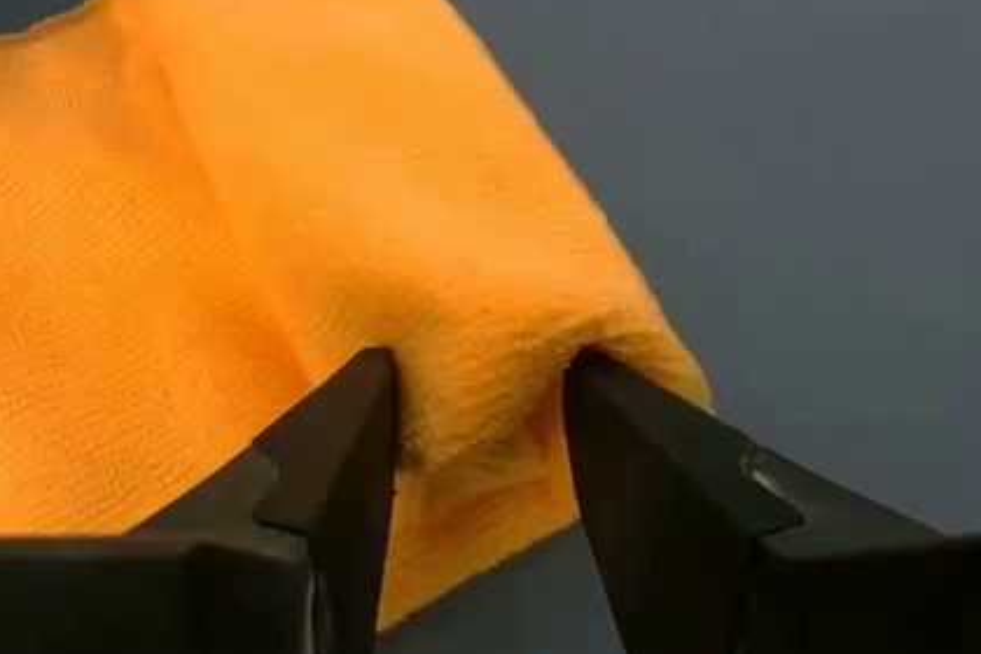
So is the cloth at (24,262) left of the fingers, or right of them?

To line up with the cloth at (24,262), the gripper must shift left.

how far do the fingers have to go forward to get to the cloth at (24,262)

In the gripper's forward direction, the gap from the tips to the cloth at (24,262) measures 1.7 inches.

